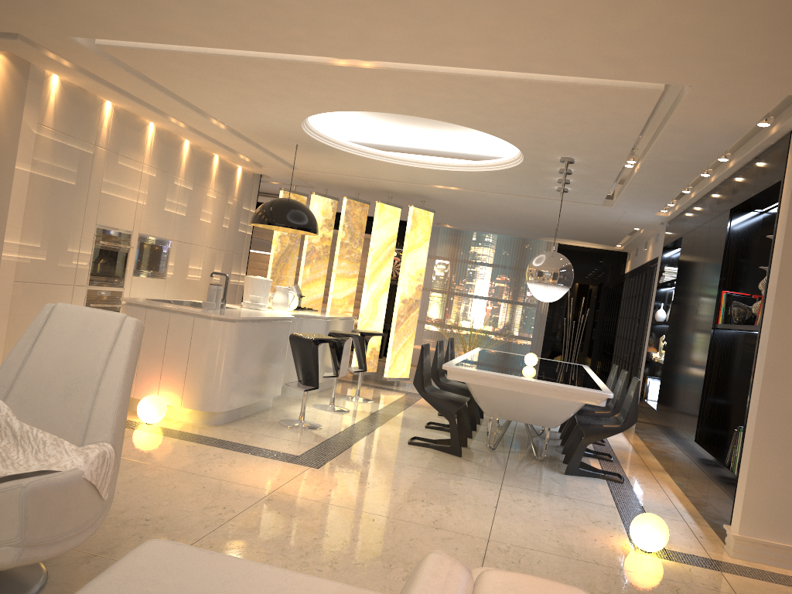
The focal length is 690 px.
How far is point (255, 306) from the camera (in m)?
6.764
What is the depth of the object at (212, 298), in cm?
572.7
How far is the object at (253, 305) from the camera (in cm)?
678.0
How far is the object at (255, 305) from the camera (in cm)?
678.0
